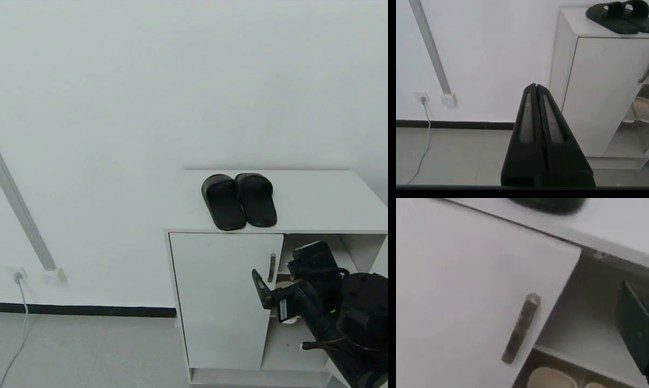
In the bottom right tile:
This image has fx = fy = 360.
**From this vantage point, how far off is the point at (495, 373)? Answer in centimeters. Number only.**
42.1

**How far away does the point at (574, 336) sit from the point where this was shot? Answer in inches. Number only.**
20.3

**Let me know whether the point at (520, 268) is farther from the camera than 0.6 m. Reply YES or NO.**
NO

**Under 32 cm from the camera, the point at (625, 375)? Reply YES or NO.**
NO

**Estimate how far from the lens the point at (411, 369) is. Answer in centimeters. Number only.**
46.1

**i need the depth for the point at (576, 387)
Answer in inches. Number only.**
27.3

